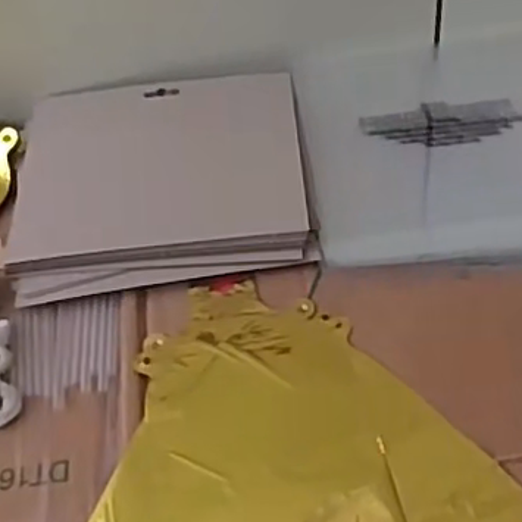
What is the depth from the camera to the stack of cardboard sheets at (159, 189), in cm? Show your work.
Edge pixels: (12, 213), (305, 171)
Physical span parallel to the image plane ~ 20.1 cm
Span in the image = sqrt((305 - 12)**2 + (213 - 171)**2) = 296 px
Focal length ~ 840 px
Depth = focal length * physical span / span in the image = 840 * 20.1 / 296 = 57.0 cm
